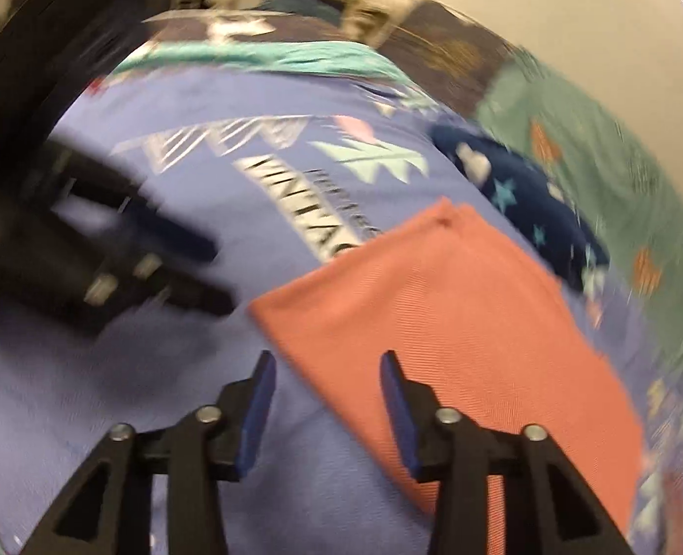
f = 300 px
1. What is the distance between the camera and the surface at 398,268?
8.1 inches.
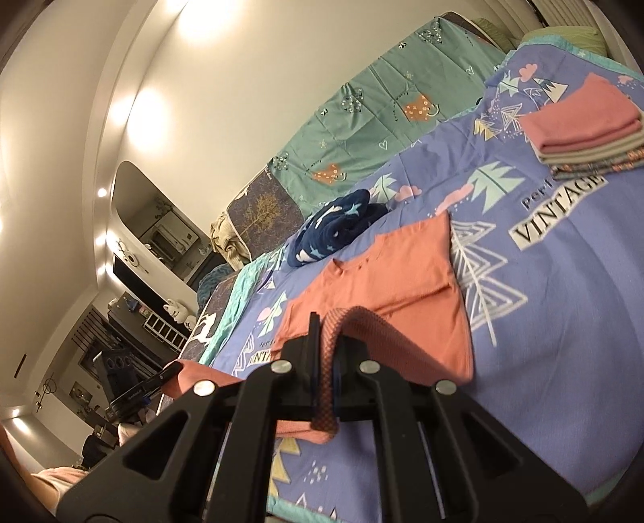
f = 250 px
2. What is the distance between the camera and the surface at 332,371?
3.5 inches.
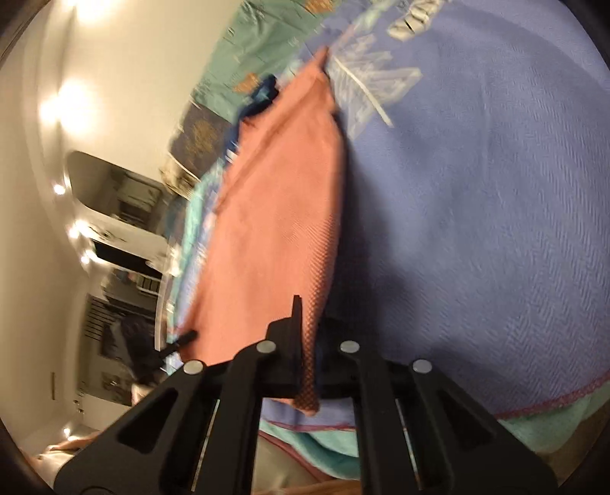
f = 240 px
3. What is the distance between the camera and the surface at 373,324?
4.4 inches.
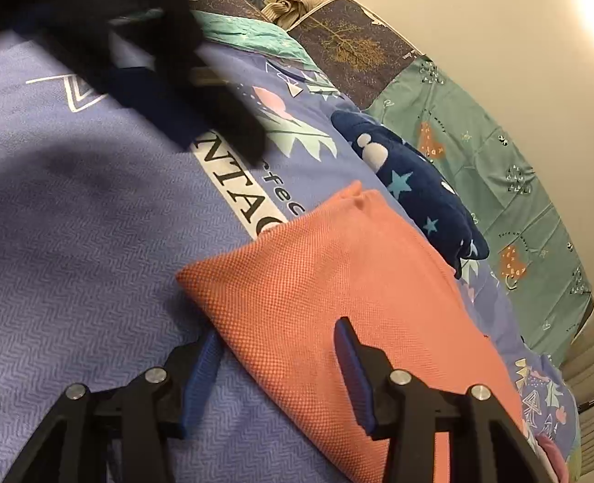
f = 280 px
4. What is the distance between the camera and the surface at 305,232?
6.8 inches.
